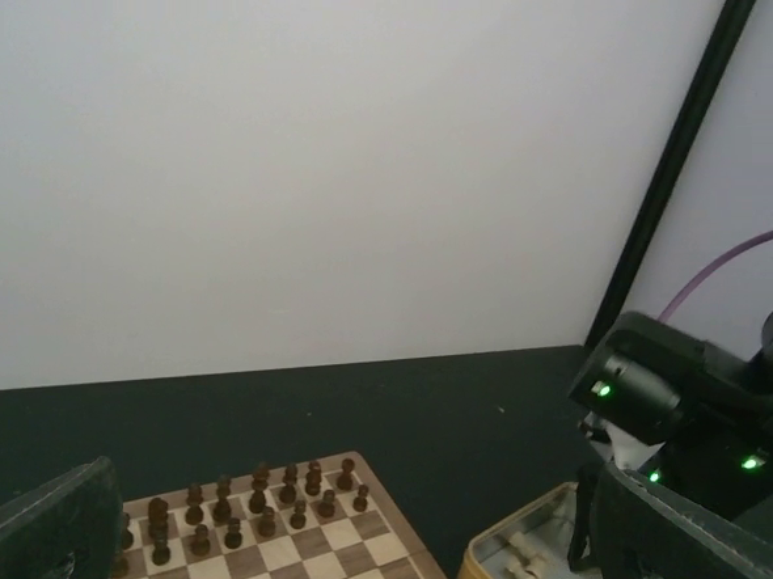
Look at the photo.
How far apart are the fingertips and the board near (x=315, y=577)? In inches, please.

Something like 15.3 in.

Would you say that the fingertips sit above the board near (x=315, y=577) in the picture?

Yes.

